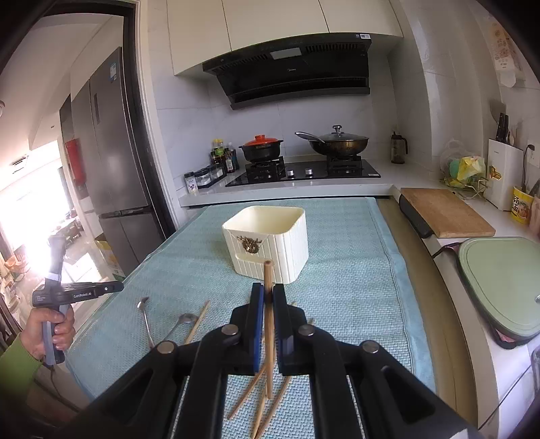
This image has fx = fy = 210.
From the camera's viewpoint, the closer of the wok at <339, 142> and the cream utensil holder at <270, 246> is the cream utensil holder.
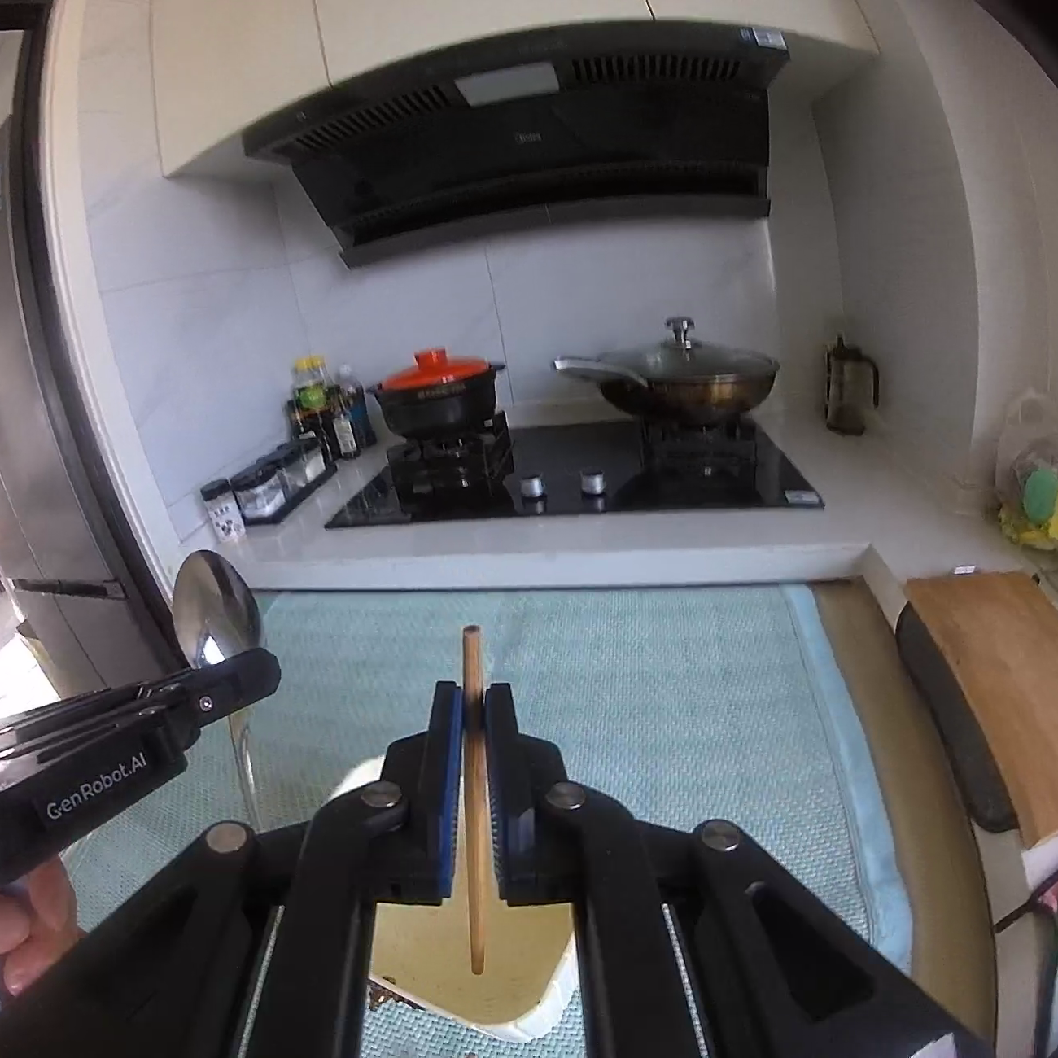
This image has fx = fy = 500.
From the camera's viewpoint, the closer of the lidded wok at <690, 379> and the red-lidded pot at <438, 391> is the lidded wok.
